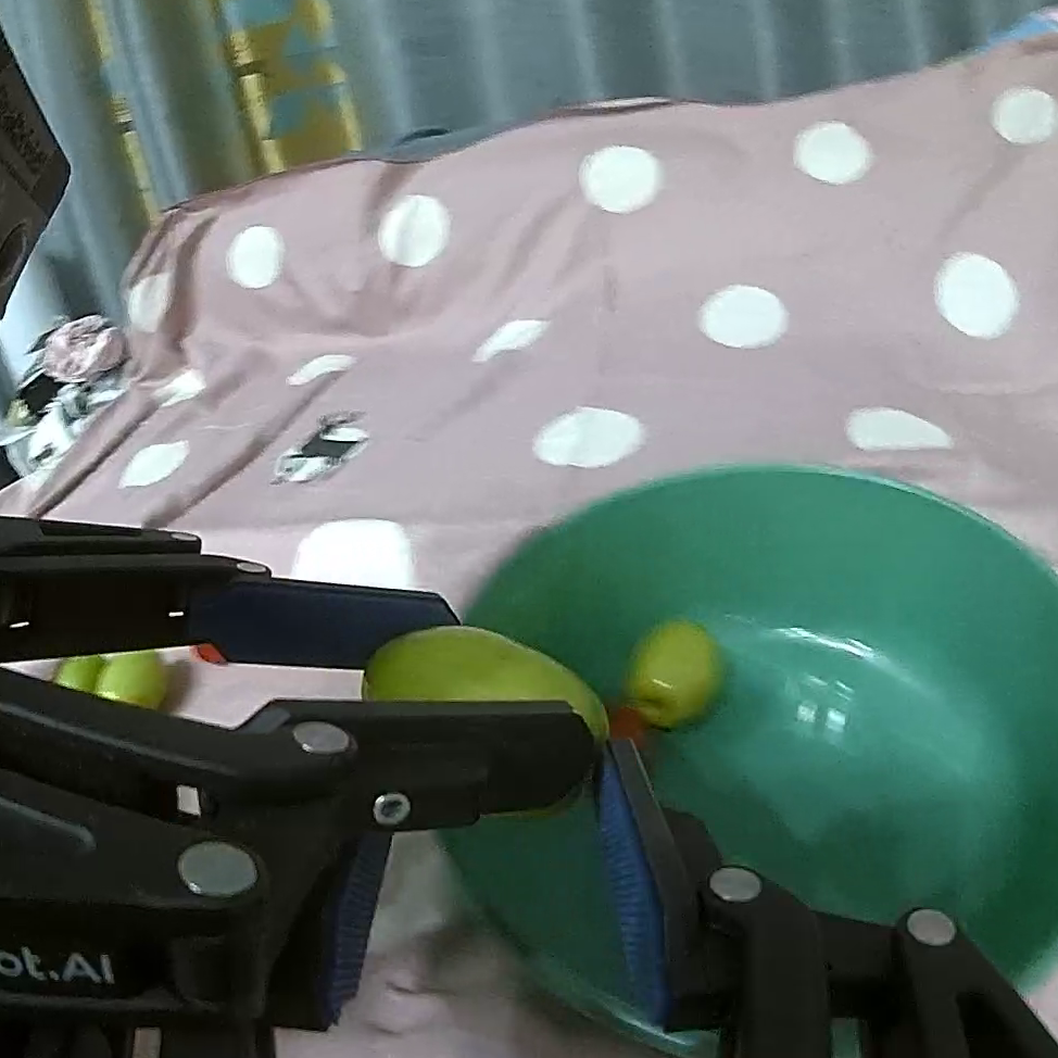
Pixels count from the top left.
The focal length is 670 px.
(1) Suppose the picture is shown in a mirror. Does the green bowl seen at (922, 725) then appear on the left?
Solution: yes
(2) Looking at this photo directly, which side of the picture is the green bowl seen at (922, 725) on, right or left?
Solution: right
